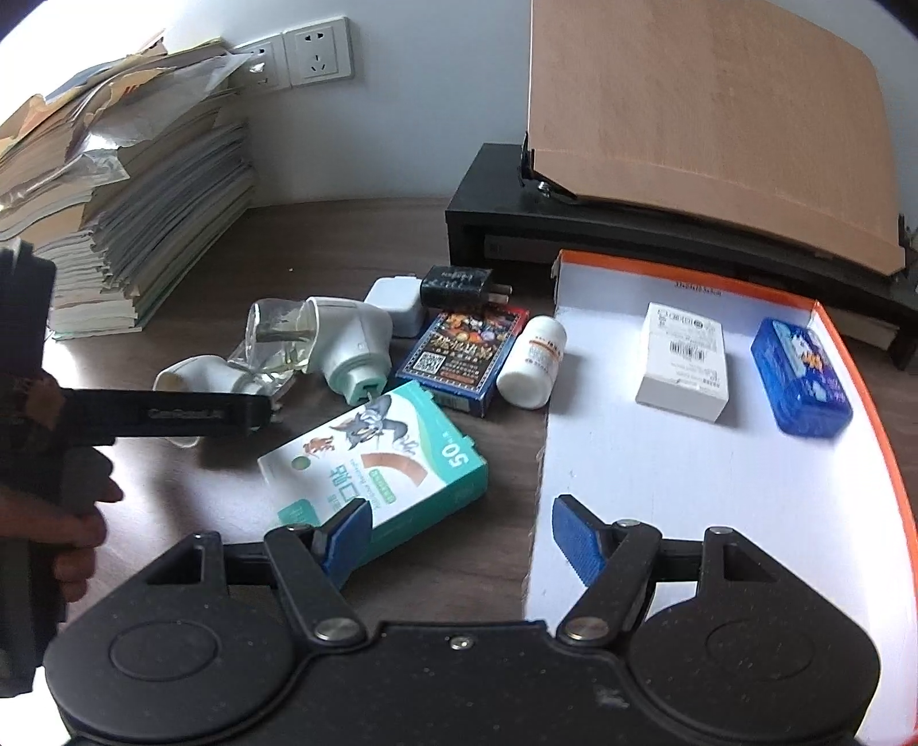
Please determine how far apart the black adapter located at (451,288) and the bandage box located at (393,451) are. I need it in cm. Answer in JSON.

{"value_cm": 13.1}

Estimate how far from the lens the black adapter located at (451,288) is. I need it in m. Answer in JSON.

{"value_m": 0.288}

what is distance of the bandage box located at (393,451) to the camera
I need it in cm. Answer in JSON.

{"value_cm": 21.1}

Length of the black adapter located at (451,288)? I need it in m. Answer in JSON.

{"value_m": 0.064}

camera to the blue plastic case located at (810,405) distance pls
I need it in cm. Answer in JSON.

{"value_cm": 21.4}

